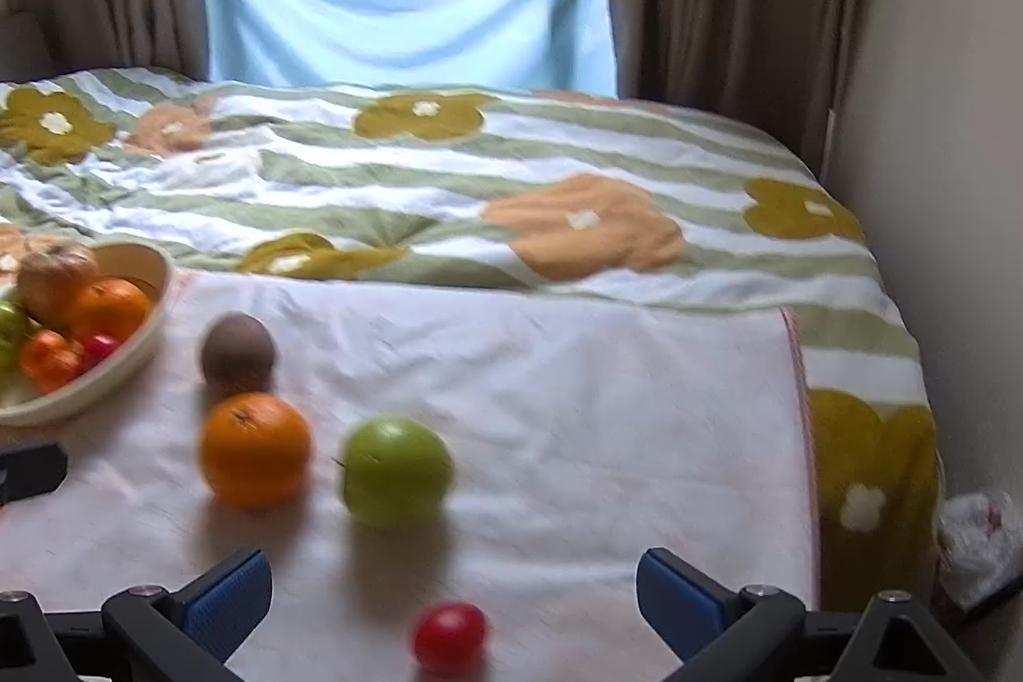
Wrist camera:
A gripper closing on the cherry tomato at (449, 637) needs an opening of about three centimetres.
